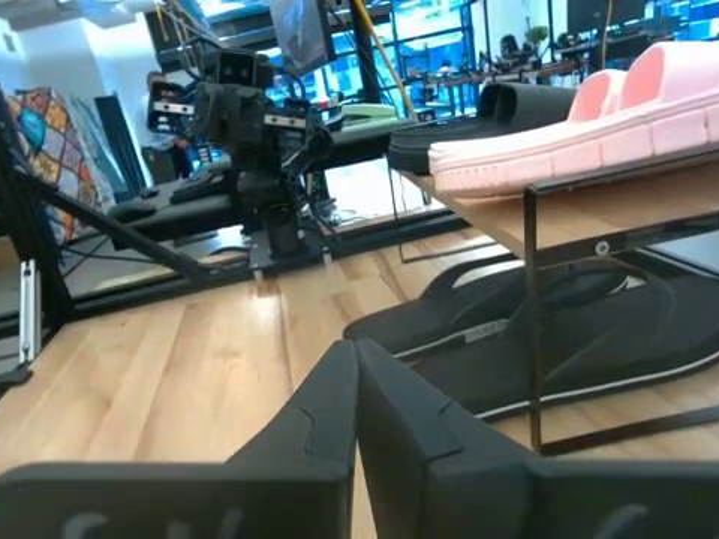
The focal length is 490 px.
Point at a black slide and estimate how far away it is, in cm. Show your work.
Position in the image: (519, 107)
Edges: (388, 156), (561, 88)
Size in pixels = sqrt((561 - 388)^2 + (156 - 88)^2) = 186 px
Physical size ≈ 17.6 cm
Depth = focal length * physical size / size in pixels = 490 * 17.6 / 186 = 46.4 cm
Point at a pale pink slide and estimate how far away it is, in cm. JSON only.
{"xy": [704, 92], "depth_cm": 24.5}
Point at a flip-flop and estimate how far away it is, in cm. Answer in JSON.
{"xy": [655, 331], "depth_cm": 37.6}
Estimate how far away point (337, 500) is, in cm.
3.6
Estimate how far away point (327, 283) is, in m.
0.67
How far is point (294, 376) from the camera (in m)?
0.47
